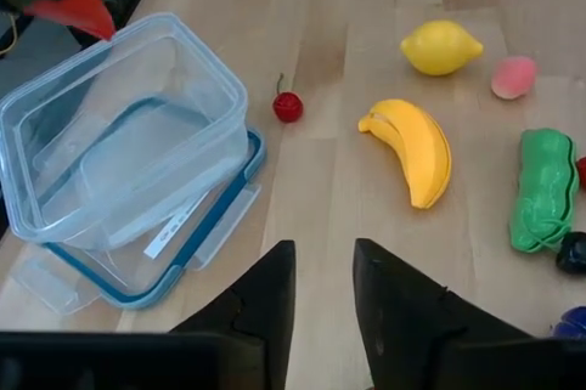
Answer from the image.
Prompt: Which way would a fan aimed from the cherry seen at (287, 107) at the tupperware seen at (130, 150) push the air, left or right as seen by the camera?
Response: Left

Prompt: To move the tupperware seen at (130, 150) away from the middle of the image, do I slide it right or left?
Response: Left

